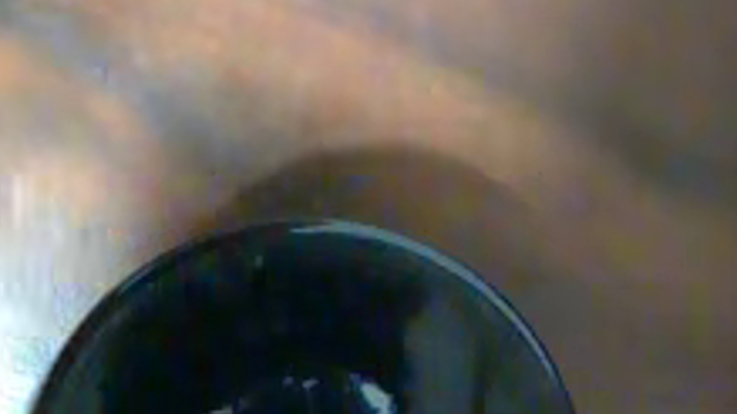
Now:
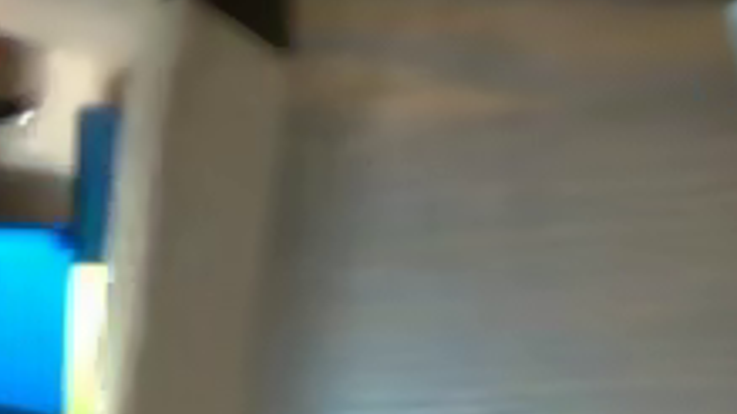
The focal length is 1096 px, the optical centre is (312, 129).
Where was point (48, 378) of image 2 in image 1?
out of view
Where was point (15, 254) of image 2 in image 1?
out of view
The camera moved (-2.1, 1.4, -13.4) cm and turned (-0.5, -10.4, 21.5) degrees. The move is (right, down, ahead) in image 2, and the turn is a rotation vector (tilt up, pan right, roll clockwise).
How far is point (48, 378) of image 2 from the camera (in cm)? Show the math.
Same point in image 1: out of view, so can't triangulate
Estimated depth ≈ 23.5 cm
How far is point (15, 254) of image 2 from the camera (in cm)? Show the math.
Same point in image 1: out of view, so can't triangulate
Estimated depth ≈ 23.6 cm
